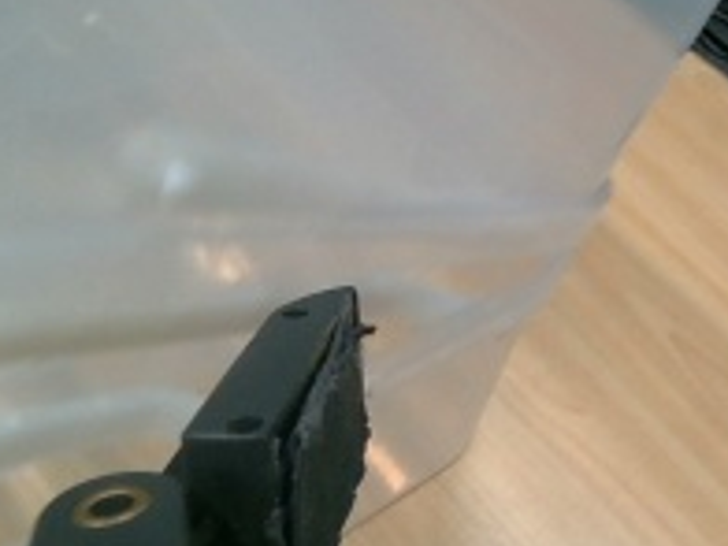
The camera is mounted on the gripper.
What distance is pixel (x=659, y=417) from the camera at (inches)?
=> I'd say 11.7 in.
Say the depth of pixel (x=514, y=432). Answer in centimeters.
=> The depth is 28.7 cm.
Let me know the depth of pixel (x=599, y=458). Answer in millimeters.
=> Roughly 282 mm from the viewpoint.
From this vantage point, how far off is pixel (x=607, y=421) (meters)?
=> Somewhere near 0.292 m.
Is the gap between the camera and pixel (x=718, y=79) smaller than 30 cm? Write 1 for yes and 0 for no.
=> 0
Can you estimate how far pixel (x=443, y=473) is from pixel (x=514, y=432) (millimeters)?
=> About 32 mm.
